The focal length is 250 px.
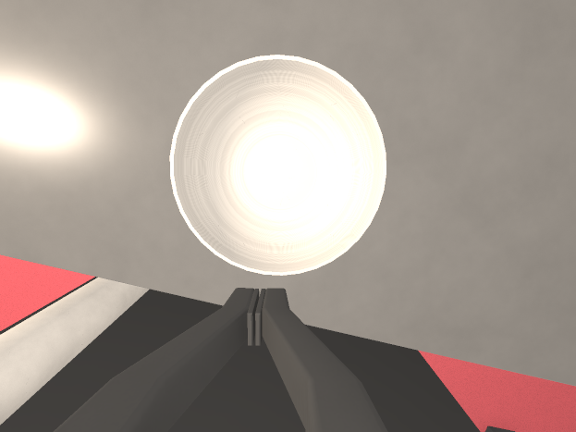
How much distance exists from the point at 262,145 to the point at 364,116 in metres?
0.100

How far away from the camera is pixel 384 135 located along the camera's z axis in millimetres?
253

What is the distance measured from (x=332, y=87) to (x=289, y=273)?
0.159 metres

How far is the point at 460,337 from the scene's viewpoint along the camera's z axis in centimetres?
29.9

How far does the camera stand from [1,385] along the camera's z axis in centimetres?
28.1

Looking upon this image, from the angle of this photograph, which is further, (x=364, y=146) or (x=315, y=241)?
(x=315, y=241)

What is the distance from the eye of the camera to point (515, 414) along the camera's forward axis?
48.45 inches

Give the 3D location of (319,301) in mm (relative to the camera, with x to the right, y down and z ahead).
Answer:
(36, 97, 284)

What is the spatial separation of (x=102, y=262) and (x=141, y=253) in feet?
0.144

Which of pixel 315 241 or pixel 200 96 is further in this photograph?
pixel 315 241

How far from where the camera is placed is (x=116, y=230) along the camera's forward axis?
0.858 ft

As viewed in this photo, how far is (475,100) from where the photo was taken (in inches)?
9.84

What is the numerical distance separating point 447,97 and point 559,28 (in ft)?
0.402

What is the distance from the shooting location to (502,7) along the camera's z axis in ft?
0.773

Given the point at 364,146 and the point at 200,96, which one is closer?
the point at 200,96

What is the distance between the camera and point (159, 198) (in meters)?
0.257

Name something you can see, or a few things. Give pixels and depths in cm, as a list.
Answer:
- bowl (277, 165): 25.1 cm

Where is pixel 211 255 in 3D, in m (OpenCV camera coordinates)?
(-0.084, 0.043, 0.270)
